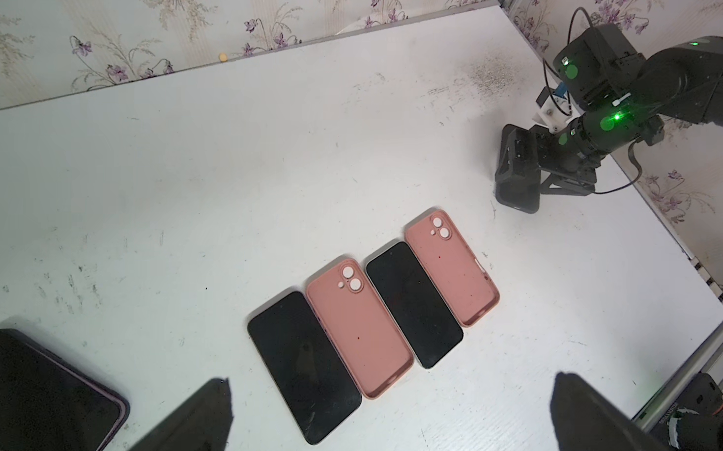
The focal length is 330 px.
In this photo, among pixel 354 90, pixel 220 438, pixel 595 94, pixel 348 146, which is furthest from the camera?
pixel 354 90

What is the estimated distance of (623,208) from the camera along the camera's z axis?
1.800 ft

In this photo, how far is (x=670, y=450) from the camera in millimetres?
416

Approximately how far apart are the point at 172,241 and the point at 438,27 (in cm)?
58.5

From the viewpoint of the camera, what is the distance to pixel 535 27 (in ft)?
2.344

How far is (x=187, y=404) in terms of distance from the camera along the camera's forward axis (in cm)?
8.9

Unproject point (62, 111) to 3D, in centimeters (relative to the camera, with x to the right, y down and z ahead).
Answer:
(-38.6, -14.2, 47.0)

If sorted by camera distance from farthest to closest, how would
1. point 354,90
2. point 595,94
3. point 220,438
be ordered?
1. point 354,90
2. point 595,94
3. point 220,438

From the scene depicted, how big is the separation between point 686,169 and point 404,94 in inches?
21.68

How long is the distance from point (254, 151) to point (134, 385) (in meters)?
0.288

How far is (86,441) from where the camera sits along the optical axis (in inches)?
13.98

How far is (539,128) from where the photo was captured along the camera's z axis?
453mm

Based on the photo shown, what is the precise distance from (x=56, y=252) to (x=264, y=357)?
0.259 metres

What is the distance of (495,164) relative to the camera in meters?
0.539

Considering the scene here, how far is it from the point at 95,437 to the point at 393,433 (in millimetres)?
294

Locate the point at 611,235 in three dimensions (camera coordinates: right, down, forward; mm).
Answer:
(429, 16, 525)

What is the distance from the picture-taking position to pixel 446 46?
0.620 metres

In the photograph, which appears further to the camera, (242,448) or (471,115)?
(471,115)

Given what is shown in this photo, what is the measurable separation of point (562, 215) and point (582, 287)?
0.372 ft

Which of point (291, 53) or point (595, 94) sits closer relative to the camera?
point (595, 94)

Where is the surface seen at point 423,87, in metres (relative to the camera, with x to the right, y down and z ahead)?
(0.115, -0.235, 0.576)

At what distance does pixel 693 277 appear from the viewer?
0.521m
